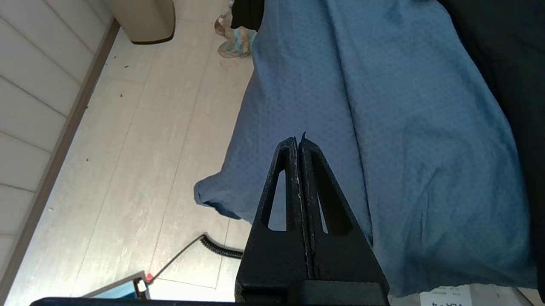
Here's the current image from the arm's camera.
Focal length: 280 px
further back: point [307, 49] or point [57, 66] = point [57, 66]
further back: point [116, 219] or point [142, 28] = point [142, 28]
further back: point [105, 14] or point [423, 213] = point [105, 14]
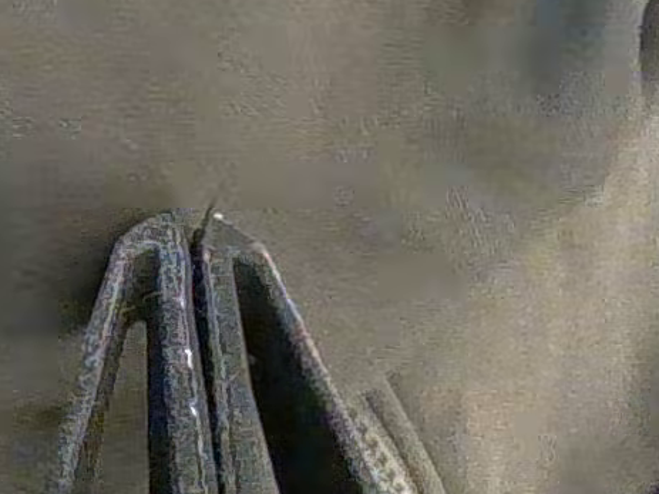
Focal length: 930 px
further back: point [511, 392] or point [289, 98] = point [511, 392]
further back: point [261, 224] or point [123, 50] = point [261, 224]
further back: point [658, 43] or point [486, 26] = point [658, 43]
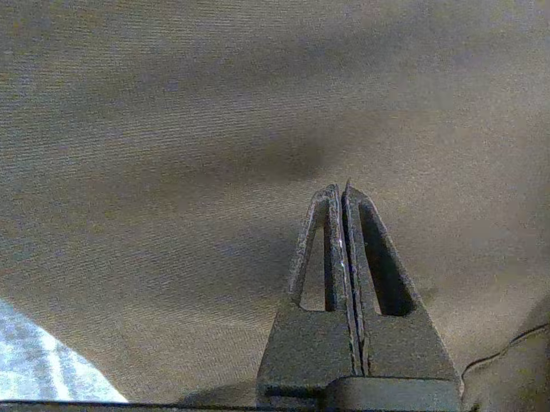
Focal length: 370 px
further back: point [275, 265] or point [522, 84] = point [522, 84]
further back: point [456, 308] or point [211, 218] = point [456, 308]
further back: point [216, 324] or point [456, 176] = point [456, 176]
